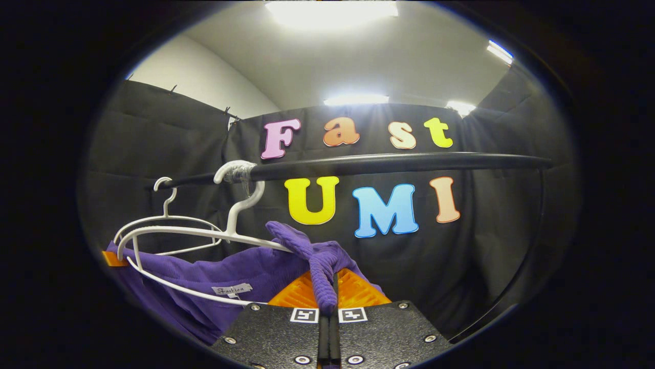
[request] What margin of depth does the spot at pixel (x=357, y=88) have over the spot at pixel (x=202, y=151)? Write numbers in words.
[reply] One hundred fifty centimetres
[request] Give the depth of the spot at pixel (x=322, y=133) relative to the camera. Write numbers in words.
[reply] One hundred seven centimetres
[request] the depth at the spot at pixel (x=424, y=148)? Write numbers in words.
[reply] Ninety-three centimetres
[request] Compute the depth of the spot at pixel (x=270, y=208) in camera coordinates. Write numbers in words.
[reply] Ninety-eight centimetres
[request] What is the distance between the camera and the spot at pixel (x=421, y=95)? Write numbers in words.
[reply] Two hundred forty-two centimetres
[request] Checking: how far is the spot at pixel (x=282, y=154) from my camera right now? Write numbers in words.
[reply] One hundred eight centimetres
